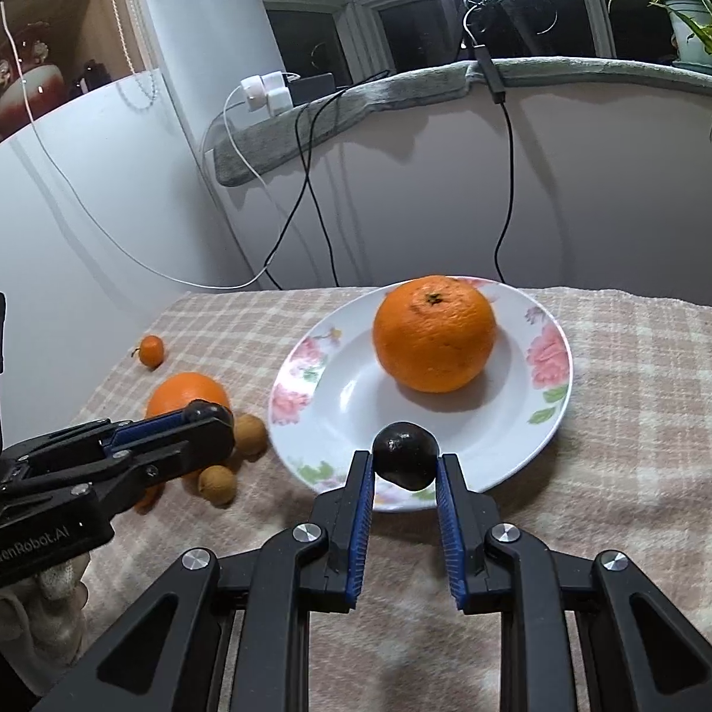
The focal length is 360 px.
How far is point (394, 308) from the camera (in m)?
0.20
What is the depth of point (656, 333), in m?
0.21
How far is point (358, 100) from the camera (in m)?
0.33
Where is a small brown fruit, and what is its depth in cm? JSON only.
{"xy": [216, 482], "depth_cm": 19.5}
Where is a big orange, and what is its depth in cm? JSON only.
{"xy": [435, 325], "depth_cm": 18.6}
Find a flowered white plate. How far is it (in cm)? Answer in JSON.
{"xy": [334, 397], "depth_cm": 23.3}
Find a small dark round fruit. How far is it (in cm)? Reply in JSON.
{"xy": [406, 453], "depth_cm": 11.5}
